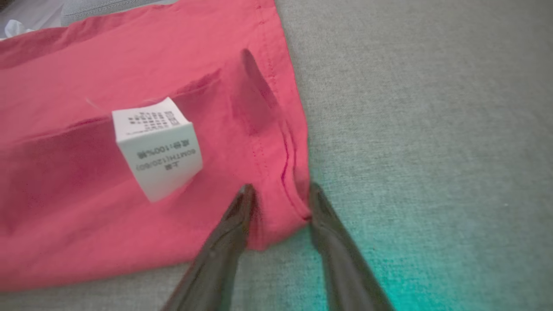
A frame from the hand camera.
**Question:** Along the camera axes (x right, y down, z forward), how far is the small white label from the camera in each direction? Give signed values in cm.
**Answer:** [-4.8, -1.0, 8.5]

